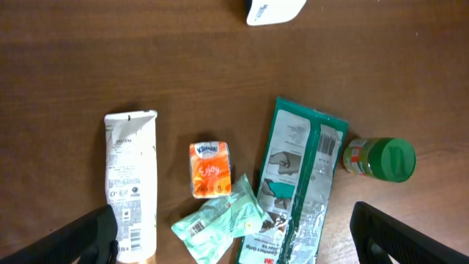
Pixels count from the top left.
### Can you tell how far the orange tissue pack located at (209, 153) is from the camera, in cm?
It's about 33.5 cm away.

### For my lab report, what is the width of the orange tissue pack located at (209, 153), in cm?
I'd put it at 5.4 cm.

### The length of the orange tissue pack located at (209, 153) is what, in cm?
Approximately 7.6 cm.

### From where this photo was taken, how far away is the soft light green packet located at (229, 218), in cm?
It's about 33.1 cm away.

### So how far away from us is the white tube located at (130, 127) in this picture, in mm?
Roughly 309 mm.

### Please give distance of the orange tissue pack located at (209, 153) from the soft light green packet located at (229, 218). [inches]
The distance is about 3.7 in.

